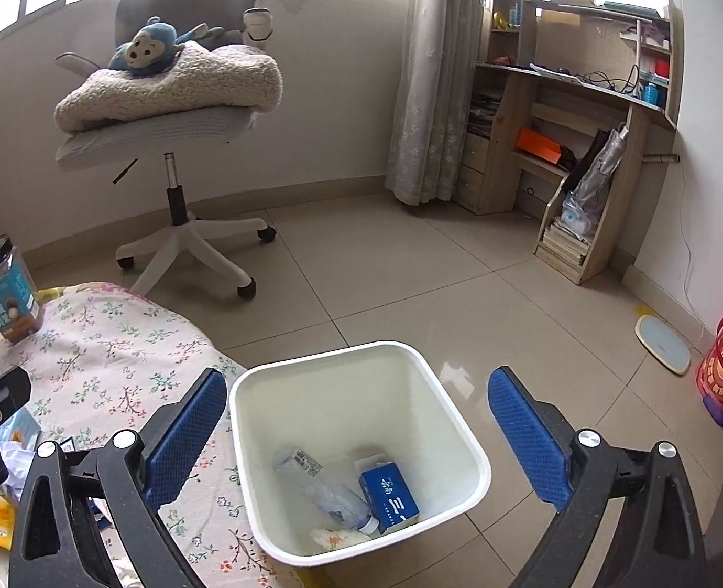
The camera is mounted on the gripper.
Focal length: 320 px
(1) From the viewpoint of this shot, is the point at (262, 338) under 40 centimetres away? (yes/no)
Solution: no
(2) Is the point at (313, 331) farther from the camera than the point at (583, 216)? (yes/no)
Solution: no
(3) From the camera, how far is the point at (145, 242)? I need it in cm.
Solution: 85.5
